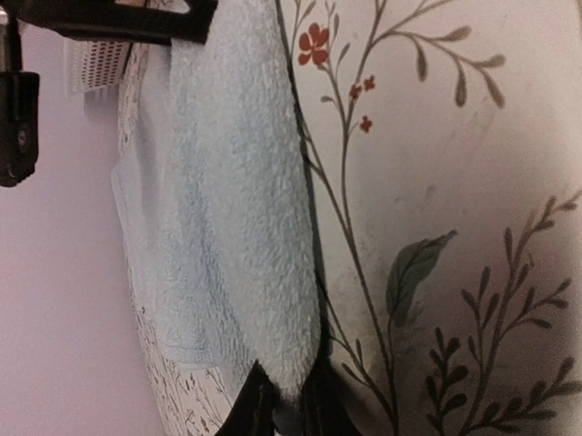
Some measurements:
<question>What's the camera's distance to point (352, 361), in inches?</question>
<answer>around 3.2 inches</answer>
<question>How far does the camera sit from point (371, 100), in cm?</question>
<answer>around 7.1 centimetres</answer>
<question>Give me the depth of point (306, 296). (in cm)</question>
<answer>around 8.7 centimetres</answer>
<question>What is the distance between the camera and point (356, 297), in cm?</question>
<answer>around 7.9 centimetres</answer>
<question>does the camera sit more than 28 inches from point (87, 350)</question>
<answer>no</answer>
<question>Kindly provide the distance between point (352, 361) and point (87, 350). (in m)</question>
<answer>around 0.554 metres</answer>
